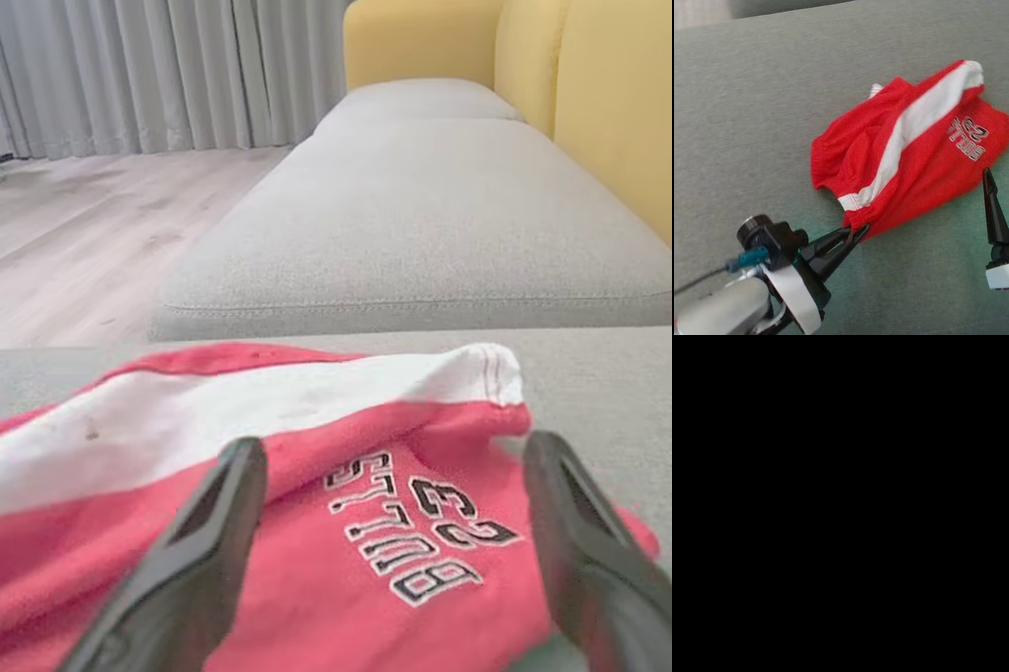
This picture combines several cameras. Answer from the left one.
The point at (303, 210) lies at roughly 0.774 m from the camera.
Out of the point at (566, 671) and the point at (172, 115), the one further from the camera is the point at (172, 115).
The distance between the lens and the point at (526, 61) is 1.760 m.
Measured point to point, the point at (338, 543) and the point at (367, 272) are 0.458 m apart.
